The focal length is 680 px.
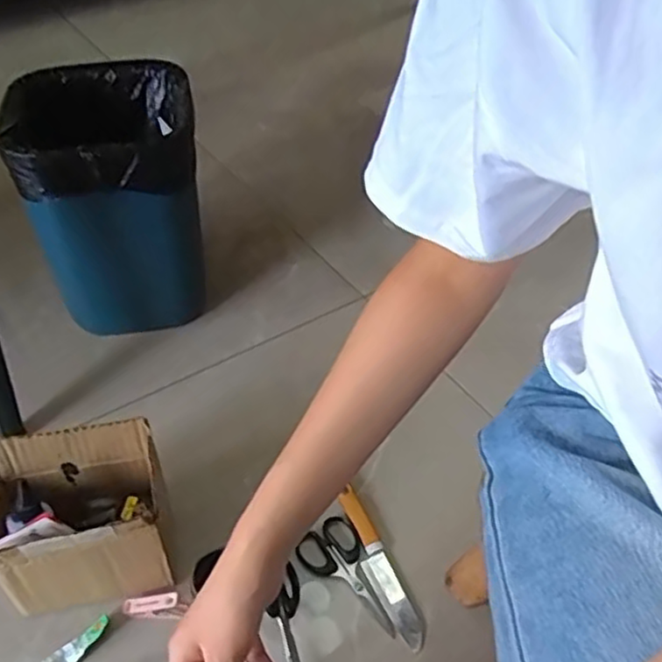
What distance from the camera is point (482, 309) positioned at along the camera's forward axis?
0.455 m

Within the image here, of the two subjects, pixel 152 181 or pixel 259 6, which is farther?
pixel 259 6

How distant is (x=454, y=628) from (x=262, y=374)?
37.9 centimetres

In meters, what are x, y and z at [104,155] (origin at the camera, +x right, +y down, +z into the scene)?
(-0.231, -0.175, 0.696)

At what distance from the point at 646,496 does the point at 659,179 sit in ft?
0.531

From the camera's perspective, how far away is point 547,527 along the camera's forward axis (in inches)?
13.50

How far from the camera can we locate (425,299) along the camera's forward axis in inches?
17.20

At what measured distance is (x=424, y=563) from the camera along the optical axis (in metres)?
0.668

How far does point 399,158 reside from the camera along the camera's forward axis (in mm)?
372

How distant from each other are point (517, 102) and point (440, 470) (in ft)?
1.695

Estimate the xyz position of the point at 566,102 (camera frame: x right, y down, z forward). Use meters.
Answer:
(0.086, -0.083, 0.260)

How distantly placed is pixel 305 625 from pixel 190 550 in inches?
5.54

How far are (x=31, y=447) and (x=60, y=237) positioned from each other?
0.926 ft

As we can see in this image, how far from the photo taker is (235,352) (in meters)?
0.870

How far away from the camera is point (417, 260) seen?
0.448 m

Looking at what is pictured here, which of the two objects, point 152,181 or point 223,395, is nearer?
point 152,181

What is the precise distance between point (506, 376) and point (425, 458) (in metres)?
0.159

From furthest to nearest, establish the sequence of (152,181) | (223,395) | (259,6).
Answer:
(259,6), (223,395), (152,181)

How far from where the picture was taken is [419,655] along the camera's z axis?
60.8cm

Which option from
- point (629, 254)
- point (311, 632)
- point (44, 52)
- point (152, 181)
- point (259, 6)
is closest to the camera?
point (629, 254)

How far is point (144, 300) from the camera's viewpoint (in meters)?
0.870

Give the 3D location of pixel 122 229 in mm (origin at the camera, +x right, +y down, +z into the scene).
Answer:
(-242, -113, 784)
